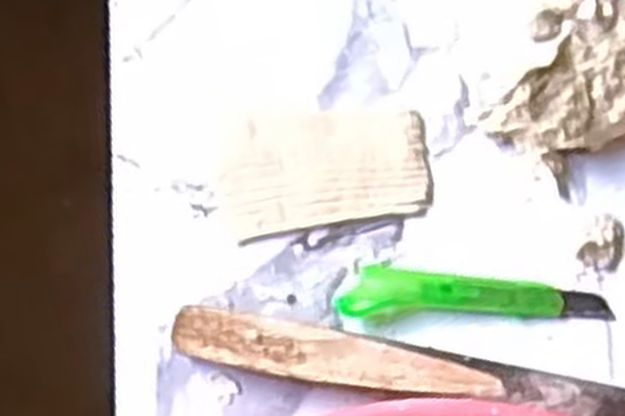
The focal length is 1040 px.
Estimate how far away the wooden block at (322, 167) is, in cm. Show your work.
Edge pixels: (211, 188), (427, 151)
Physical size across the line of sight: about 14.8 cm
Apparent size = sqrt((427 - 211)^2 + (188 - 151)^2) = 219 px
Distance = focal length * physical size / apparent size = 1040 * 14.8 / 219 = 70.3 cm
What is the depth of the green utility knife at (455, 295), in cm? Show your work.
Edge pixels: (331, 302), (607, 302)
Physical size across the line of sight: about 17.7 cm
Apparent size = 607 - 331 = 276 px
Distance = focal length * physical size / apparent size = 1040 * 17.7 / 276 = 66.7 cm
